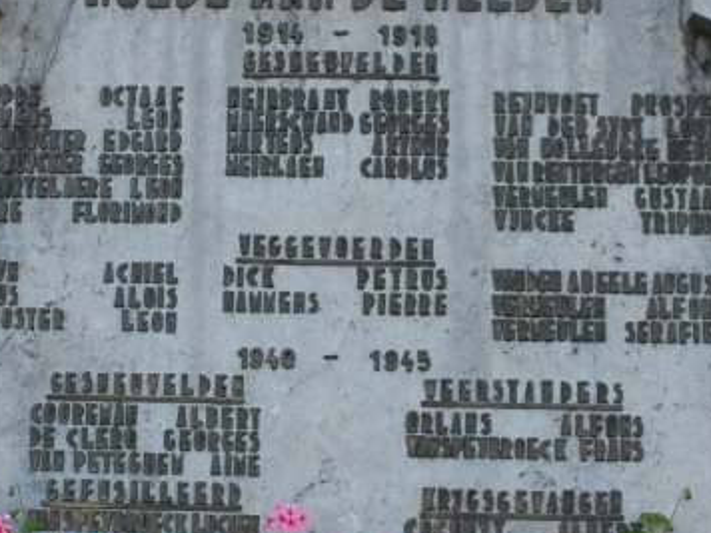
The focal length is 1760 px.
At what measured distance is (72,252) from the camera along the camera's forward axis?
4.86m

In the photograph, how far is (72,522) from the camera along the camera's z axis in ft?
15.5

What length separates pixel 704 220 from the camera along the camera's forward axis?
490 cm

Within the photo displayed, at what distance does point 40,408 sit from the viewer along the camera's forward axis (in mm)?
4795

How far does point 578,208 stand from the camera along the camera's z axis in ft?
16.1

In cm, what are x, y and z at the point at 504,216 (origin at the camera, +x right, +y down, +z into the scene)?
(41, -14, 490)

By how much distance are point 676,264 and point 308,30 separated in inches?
47.5

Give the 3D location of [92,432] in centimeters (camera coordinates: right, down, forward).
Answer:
(-72, 45, 478)

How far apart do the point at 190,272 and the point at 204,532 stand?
0.71 m

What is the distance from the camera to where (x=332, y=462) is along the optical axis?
4.79m

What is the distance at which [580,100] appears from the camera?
195 inches

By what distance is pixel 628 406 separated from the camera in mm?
4826

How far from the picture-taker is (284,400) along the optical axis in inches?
189

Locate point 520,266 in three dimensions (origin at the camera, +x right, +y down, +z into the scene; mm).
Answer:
(451, 0, 4878)

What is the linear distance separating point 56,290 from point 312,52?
0.98 meters

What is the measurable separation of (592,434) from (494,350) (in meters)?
0.35

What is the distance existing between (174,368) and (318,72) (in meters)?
0.92

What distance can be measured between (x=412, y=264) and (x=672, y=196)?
739 mm
